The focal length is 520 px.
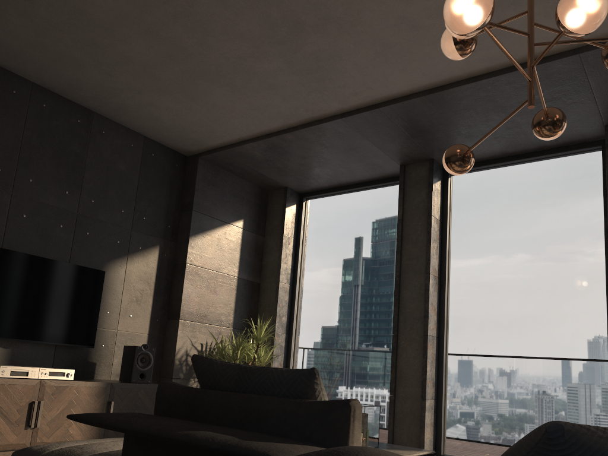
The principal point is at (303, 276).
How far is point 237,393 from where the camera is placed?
1.55m

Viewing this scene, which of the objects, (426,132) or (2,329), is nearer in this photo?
(2,329)

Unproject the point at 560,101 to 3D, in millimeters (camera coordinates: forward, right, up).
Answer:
(4132, 2019, 1378)

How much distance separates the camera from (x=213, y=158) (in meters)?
5.81

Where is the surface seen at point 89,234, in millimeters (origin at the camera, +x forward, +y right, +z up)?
(4906, -2008, 391)

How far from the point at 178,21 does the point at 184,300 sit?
2808 mm

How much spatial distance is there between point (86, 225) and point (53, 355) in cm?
121

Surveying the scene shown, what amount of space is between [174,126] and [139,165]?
1.90 ft

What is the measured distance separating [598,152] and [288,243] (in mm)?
3406

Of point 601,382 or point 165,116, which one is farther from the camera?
point 165,116

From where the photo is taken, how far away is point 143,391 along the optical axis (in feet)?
15.4

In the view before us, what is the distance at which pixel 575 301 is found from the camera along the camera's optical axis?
4.59 m

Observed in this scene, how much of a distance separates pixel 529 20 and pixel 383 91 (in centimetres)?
181

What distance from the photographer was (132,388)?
15.1ft

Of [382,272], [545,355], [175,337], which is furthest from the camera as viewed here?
[382,272]

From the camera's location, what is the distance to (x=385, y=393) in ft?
18.1

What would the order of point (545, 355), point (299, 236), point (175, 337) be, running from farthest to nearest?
point (299, 236) > point (175, 337) > point (545, 355)

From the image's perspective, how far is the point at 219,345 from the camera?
591 centimetres

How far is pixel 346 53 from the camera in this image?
3.82 m

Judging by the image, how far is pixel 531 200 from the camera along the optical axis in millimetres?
4987

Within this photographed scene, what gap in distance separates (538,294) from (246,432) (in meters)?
4.10

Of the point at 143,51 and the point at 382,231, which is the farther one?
the point at 382,231

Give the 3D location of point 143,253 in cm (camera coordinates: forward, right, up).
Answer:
(538, -164, 23)
